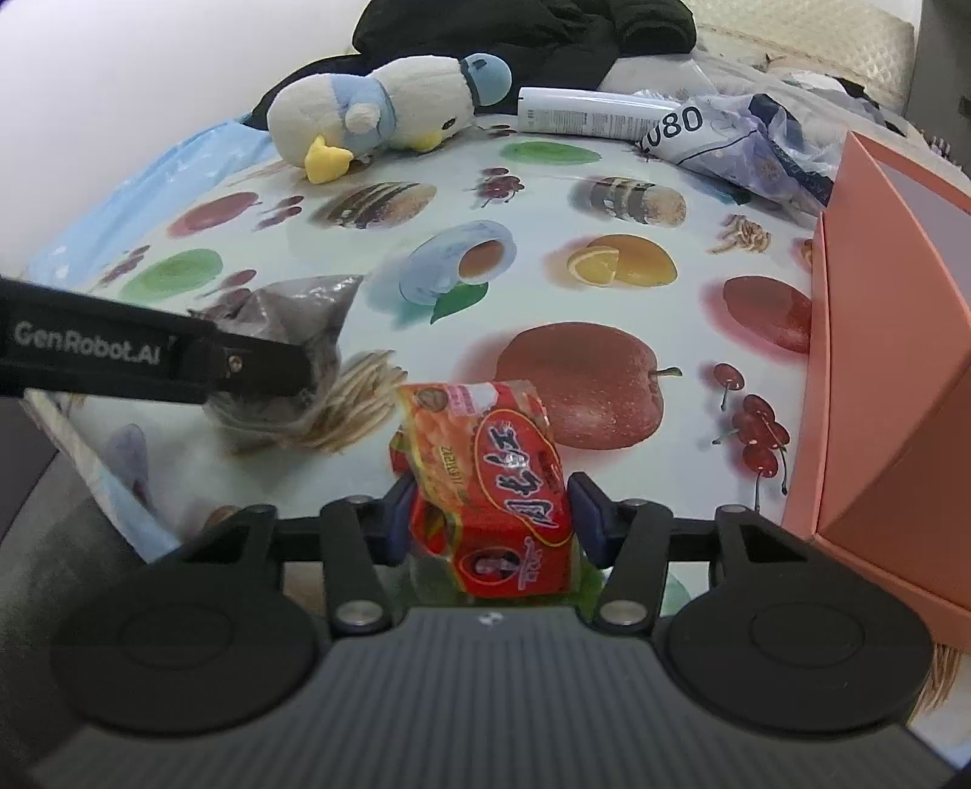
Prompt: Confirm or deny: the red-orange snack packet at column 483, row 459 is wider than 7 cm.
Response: nope

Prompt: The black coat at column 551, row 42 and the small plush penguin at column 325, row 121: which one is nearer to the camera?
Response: the small plush penguin

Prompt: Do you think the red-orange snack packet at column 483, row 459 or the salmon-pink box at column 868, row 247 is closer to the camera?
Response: the red-orange snack packet

